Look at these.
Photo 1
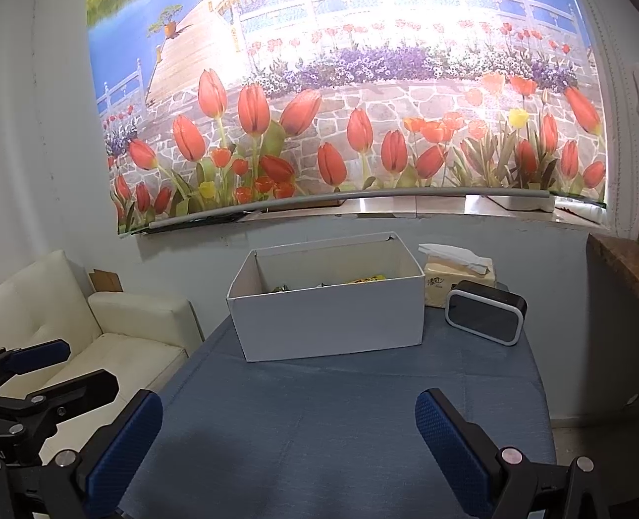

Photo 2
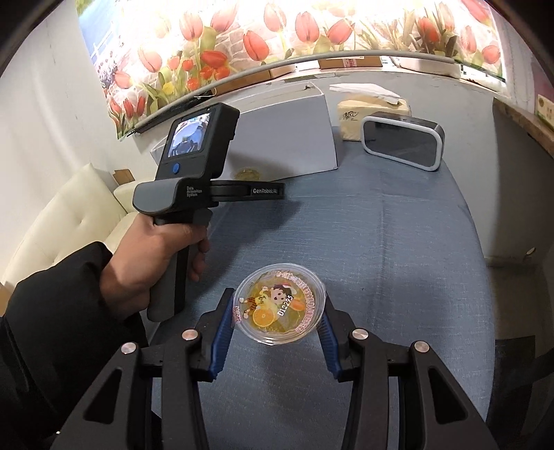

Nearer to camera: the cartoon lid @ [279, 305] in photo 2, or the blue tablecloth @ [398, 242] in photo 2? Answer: cartoon lid
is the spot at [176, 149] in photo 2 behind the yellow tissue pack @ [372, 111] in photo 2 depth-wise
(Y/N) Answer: N
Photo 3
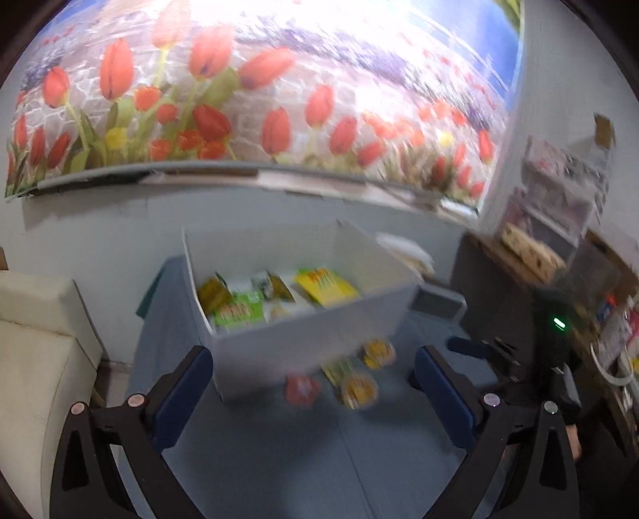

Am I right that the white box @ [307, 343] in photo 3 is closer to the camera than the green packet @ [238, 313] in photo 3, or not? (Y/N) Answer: Y
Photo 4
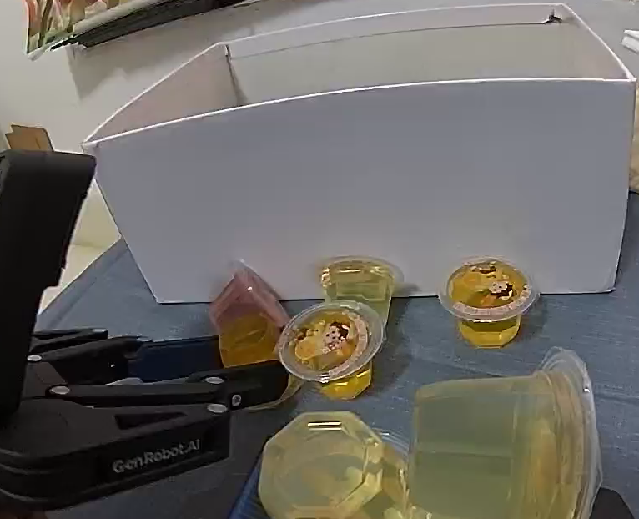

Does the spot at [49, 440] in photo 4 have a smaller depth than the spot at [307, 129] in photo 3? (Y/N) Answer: Y
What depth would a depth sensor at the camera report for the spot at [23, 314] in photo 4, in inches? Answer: 5.0
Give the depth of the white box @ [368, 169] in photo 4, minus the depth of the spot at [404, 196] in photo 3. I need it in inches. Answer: -17.7
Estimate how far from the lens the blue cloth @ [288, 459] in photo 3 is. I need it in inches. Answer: 7.9
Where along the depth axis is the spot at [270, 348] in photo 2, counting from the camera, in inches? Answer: 6.3
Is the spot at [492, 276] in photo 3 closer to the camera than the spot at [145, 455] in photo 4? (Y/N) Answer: N
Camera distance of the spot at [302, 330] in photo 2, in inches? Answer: 3.7
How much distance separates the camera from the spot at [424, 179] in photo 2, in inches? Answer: 9.4
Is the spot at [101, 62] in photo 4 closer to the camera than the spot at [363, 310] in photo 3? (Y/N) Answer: N
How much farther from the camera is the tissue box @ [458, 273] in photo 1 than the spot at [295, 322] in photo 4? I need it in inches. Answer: 10.0
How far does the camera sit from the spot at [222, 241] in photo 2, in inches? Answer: 10.5
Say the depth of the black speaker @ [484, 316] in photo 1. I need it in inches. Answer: 16.8
